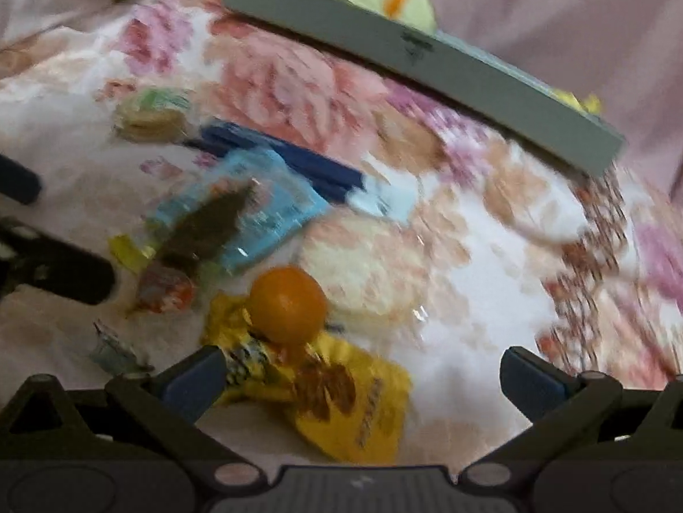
Q1. Can the hand, opened 1 centimeter, get around the orange ball? Reply YES or NO.
A1. NO.

Q2. Of the floral cover and the orange ball, which lies nearer to the camera?
A2. The orange ball.

Q3. what depth is the yellow packet at pixel (345, 396) at
In centimeters, please.
A3. 17.8 centimeters.

